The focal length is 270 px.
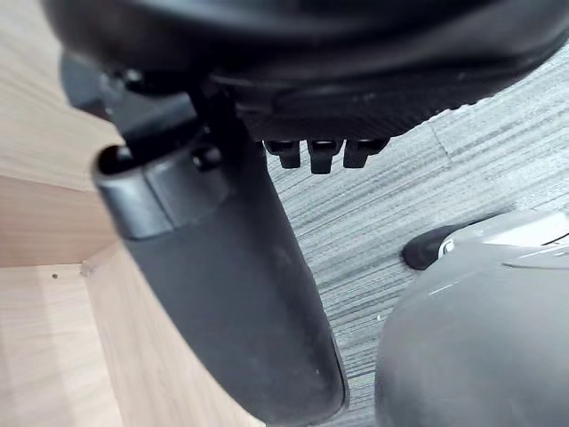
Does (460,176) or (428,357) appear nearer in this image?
(428,357)

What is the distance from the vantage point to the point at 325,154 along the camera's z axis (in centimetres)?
12.5

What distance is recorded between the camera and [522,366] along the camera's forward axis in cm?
8.7

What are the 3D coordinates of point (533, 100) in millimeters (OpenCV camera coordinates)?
(450, -211, 490)

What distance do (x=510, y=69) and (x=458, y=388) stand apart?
0.101 meters

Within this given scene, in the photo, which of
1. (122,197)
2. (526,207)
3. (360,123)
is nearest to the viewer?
(122,197)

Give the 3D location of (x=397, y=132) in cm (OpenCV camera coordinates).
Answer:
(3.1, -2.4, 7.8)

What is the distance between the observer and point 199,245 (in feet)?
0.170

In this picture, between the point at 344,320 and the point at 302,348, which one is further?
the point at 344,320

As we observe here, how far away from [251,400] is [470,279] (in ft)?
0.501

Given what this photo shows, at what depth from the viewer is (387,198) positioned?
565mm

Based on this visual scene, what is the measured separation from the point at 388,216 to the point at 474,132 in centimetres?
22.6

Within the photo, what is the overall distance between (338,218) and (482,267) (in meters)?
0.416

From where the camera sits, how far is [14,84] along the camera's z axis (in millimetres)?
284

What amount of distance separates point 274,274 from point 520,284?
13.7 centimetres

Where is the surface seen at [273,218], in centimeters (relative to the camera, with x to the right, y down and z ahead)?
(-0.4, 0.1, 6.2)

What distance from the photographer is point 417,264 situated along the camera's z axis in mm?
525

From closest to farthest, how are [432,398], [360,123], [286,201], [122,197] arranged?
[122,197]
[360,123]
[432,398]
[286,201]

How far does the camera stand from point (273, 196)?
6.4 cm

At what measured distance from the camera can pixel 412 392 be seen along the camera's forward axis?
0.107 meters

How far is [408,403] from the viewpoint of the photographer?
0.105 meters

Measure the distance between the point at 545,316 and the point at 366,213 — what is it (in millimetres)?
483

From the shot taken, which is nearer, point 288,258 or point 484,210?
point 288,258
